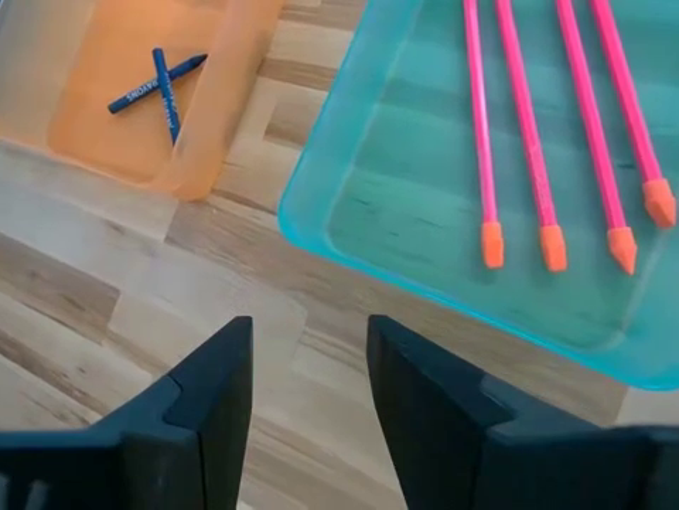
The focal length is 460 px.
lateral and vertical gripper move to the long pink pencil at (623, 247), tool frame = Right 7 in / down 1 in
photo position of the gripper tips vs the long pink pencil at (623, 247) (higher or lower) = Lower
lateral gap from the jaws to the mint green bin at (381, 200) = Right 2 in
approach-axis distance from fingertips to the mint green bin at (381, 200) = 7 in
